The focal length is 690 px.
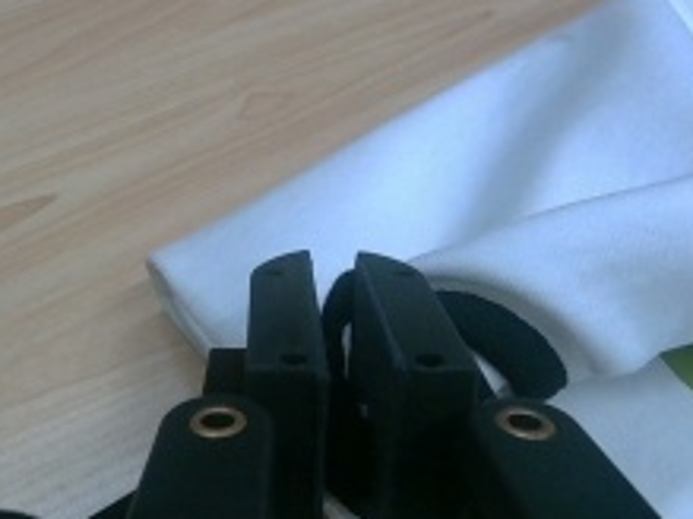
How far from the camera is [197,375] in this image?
0.505 ft

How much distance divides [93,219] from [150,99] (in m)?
0.056

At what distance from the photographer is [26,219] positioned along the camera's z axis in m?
0.181

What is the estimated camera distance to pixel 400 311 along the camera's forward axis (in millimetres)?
88

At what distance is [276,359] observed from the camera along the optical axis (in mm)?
79

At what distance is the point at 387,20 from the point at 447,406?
0.695 ft

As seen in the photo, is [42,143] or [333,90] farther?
[333,90]

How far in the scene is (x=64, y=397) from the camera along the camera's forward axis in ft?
0.487

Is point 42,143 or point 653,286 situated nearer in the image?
point 653,286

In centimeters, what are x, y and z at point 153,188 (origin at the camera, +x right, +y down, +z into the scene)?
(-5.6, -2.1, 19.3)

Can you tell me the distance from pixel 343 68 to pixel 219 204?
7.7cm

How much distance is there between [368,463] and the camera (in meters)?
0.085

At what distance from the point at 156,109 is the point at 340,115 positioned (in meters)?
0.059

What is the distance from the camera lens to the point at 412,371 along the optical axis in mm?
75

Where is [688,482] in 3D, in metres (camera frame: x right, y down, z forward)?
(0.059, 0.039, 0.129)

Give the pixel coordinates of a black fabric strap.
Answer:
[479, 333]

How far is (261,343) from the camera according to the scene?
82 millimetres

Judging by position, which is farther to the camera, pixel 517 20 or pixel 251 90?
pixel 517 20
